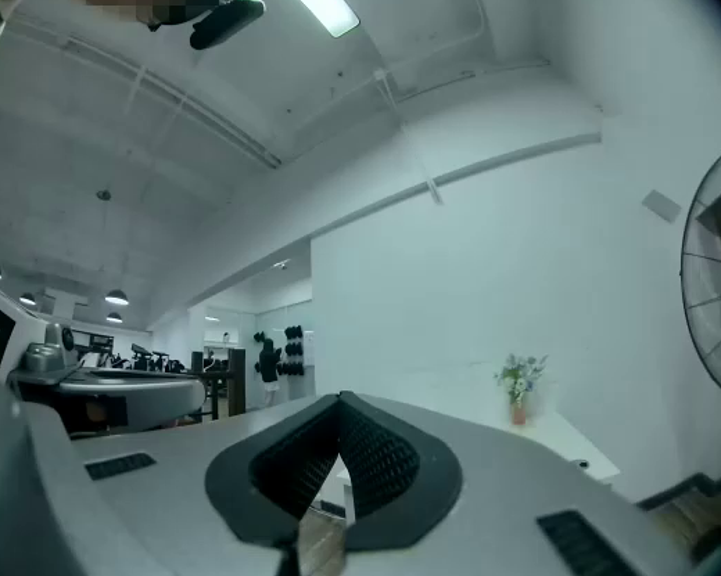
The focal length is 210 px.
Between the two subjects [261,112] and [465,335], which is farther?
[261,112]

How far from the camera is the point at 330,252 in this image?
1.640 meters

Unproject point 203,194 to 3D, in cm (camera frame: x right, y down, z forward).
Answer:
(-236.5, -145.7, 251.4)

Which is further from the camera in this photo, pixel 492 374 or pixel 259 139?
pixel 259 139

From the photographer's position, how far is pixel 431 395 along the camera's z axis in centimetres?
102.4

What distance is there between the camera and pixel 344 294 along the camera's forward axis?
4.821ft

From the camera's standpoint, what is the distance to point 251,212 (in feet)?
7.918

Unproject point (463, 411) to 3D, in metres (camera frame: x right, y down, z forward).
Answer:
(0.534, 0.621, 0.922)

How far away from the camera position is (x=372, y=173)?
1.553 m

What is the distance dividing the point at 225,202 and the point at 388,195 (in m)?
2.808

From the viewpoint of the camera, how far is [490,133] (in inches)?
44.27

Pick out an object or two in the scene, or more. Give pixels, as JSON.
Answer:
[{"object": "white table", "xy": [560, 429]}]

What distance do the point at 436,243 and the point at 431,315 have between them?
0.432m

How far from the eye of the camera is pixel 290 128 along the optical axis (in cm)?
191.4

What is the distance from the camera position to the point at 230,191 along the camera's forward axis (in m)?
2.633

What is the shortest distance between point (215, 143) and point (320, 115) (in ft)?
4.369

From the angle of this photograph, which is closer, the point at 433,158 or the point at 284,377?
the point at 433,158

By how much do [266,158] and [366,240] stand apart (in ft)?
6.084
